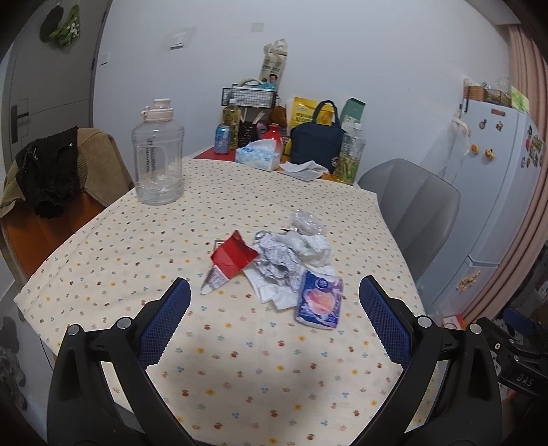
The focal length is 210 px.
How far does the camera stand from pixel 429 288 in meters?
1.016

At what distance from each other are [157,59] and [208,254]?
135.1 centimetres

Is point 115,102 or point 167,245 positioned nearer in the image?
point 167,245

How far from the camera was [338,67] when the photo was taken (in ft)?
2.833

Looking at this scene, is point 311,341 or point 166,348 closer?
point 166,348

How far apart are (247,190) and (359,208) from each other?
1.068ft

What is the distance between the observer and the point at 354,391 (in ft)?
0.539

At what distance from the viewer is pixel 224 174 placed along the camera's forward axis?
622mm

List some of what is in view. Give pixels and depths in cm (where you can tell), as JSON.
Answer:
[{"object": "clear plastic wrapper", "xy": [303, 221]}, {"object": "torn red carton", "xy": [233, 257], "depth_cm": 29.3}, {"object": "dotted tablecloth", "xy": [240, 360], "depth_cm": 18.9}, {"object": "navy bag", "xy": [319, 142], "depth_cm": 76.6}, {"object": "tissue box", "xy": [259, 156], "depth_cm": 67.8}, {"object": "big clear water jug", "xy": [158, 158]}]

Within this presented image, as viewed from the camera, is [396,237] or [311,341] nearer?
[311,341]

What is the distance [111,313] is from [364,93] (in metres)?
1.287

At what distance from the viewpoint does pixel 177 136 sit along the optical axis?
1.259 feet

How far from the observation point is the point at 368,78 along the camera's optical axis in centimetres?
87.0

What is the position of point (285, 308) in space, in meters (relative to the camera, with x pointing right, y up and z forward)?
(0.016, -0.118, 0.262)

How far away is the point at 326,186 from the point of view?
2.209 feet

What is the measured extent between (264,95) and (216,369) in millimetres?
1023

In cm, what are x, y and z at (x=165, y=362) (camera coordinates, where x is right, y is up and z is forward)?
(-11.5, -15.2, 16.4)

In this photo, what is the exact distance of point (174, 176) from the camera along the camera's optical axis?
428 millimetres
